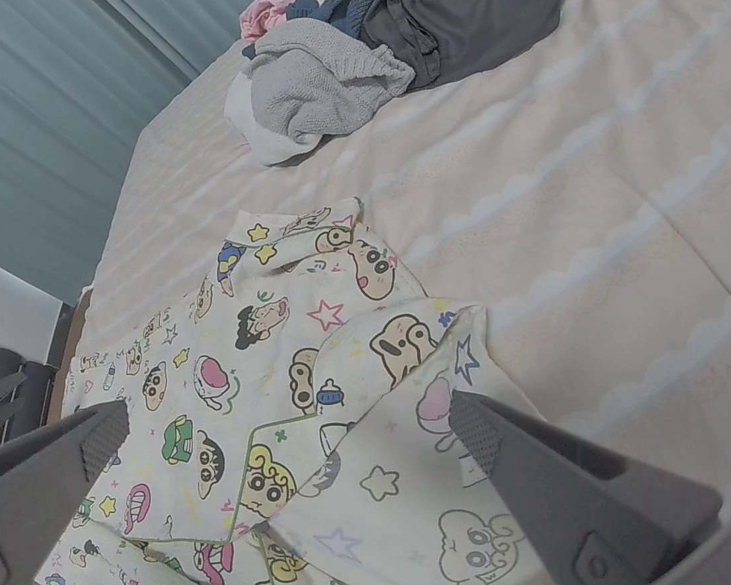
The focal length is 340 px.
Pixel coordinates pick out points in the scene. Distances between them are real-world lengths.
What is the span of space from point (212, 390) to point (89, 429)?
235 mm

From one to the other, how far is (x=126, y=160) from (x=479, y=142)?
5.496 ft

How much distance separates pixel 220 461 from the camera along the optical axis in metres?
0.240

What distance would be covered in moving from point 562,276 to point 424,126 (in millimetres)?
195

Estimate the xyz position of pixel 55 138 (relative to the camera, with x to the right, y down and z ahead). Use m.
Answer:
(-1.385, -0.667, 1.048)

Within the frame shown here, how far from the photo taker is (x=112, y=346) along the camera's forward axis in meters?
0.428

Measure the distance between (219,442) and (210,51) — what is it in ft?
4.836

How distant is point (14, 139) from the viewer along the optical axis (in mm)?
938

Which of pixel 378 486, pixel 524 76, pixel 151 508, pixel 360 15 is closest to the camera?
pixel 378 486

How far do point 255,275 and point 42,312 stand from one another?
84.25 inches

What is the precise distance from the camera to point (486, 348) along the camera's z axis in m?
0.214

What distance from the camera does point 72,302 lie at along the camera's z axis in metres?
1.763

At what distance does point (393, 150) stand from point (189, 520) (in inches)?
14.57

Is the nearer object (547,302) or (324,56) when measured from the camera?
(547,302)

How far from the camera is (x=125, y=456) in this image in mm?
297

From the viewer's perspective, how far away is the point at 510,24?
287mm

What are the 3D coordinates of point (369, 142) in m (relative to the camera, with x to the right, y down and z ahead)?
(0.009, -0.155, 0.344)

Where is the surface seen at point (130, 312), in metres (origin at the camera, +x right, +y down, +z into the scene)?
(-0.347, 0.041, 0.445)

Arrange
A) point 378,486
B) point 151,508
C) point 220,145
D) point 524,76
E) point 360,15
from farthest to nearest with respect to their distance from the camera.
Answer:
1. point 220,145
2. point 360,15
3. point 524,76
4. point 151,508
5. point 378,486

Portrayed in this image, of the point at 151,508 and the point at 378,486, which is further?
the point at 151,508

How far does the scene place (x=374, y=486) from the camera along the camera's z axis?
203 mm

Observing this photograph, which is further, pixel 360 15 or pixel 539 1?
pixel 360 15

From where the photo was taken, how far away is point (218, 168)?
0.504m
